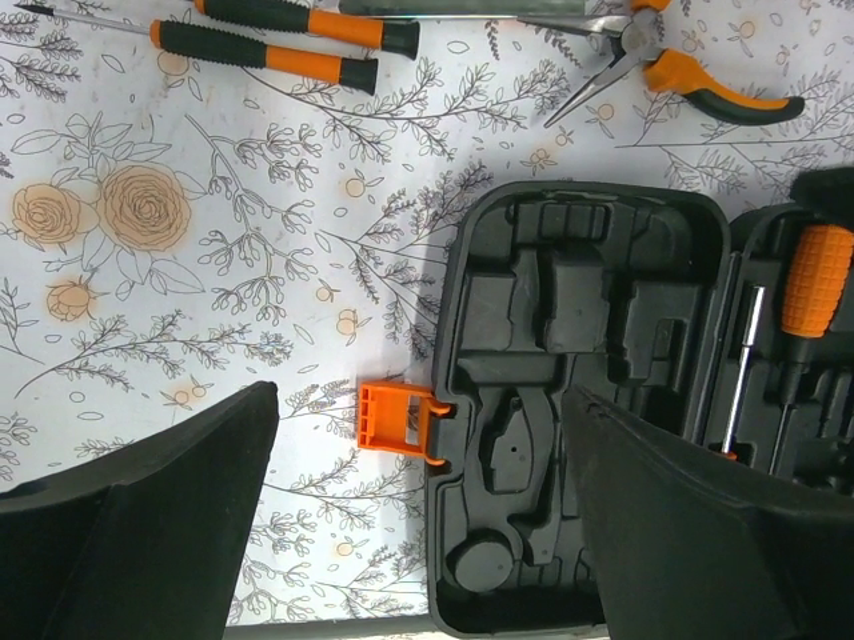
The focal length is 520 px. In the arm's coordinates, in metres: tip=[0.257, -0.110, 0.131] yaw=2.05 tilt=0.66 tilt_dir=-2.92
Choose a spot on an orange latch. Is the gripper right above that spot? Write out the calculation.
Orange latch: at (383, 400)
Where the gripper would land: (374, 307)
Offset right in the picture ≈ 0.003 m
Offset up in the picture ≈ -0.049 m
Picture right, in the arm's axes = (cos(yaw), sin(yaw)) = (cos(2.05), sin(2.05)) = (-0.461, 0.887)
Picture up, in the arm's axes = (-sin(yaw), cos(yaw)) = (-0.887, -0.461)
Move = offset right × picture right + offset up × picture up = 0.003 × (-0.461, 0.887) + (-0.049) × (-0.887, -0.461) = (0.042, 0.025) m
Target = tip + move = (0.257, -0.110) + (0.042, 0.025) = (0.299, -0.085) m
Distance to move = √(0.042² + 0.025²) = 0.049 m
Lined up (within 0.02 m)? 0.049 ≥ 0.02, so no
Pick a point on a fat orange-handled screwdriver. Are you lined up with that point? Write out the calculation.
Fat orange-handled screwdriver: at (182, 39)
Where the gripper would land: (374, 307)
Offset right in the picture ≈ -0.078 m
Offset up in the picture ≈ 0.119 m
Picture right, in the arm's axes = (cos(yaw), sin(yaw)) = (cos(2.05), sin(2.05)) = (-0.461, 0.887)
Picture up, in the arm's axes = (-sin(yaw), cos(yaw)) = (-0.887, -0.461)
Move = offset right × picture right + offset up × picture up = -0.078 × (-0.461, 0.887) + 0.119 × (-0.887, -0.461) = (-0.070, -0.124) m
Target = tip + move = (0.257, -0.110) + (-0.070, -0.124) = (0.187, -0.234) m
Distance to move = √((-0.070)² + (-0.124)²) = 0.142 m
Lined up (within 0.02 m)? 0.142 ≥ 0.02, so no
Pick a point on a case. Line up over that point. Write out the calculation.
Case: at (601, 287)
Where the gripper would land: (374, 307)
Offset right in the picture ≈ 0.110 m
Offset up in the picture ≈ 0.012 m
Picture right, in the arm's axes = (cos(yaw), sin(yaw)) = (cos(2.05), sin(2.05)) = (-0.461, 0.887)
Picture up, in the arm's axes = (-sin(yaw), cos(yaw)) = (-0.887, -0.461)
Move = offset right × picture right + offset up × picture up = 0.110 × (-0.461, 0.887) + 0.012 × (-0.887, -0.461) = (-0.061, 0.092) m
Target = tip + move = (0.257, -0.110) + (-0.061, 0.092) = (0.196, -0.018) m
Distance to move = √((-0.061)² + 0.092²) = 0.110 m
Lined up to begin with (within 0.02 m)? 0.110 ≥ 0.02, so no
